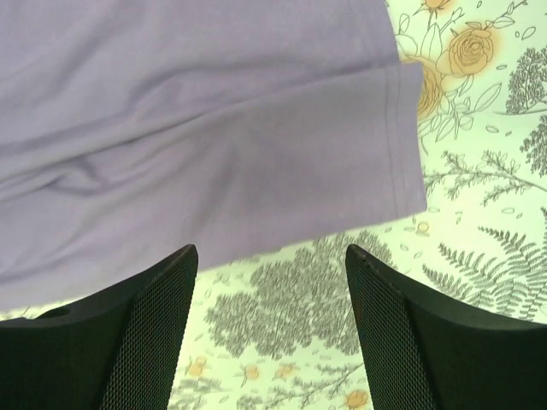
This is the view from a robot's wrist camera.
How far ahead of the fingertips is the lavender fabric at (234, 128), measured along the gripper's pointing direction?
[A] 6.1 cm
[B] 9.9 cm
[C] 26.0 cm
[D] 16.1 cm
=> B
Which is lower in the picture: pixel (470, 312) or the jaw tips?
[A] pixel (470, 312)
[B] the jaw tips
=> A
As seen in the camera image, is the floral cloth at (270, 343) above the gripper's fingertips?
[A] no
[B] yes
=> A
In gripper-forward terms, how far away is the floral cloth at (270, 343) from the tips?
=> 0.9 cm.
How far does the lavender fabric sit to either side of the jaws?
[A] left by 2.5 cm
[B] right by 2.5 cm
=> A
